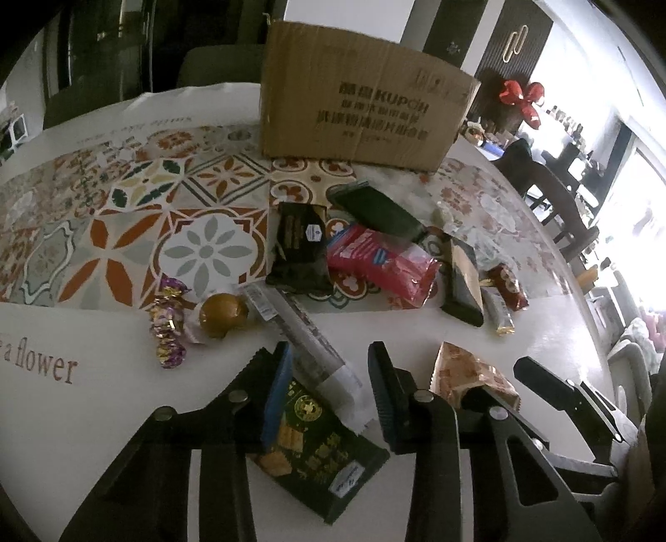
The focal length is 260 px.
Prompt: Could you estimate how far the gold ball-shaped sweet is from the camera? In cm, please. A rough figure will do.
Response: 13

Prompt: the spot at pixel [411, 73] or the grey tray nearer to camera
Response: Can't see any grey tray.

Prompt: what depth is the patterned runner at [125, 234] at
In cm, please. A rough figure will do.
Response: 16

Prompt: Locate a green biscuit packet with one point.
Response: [321, 446]

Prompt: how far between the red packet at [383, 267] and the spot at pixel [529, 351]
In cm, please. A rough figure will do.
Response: 17

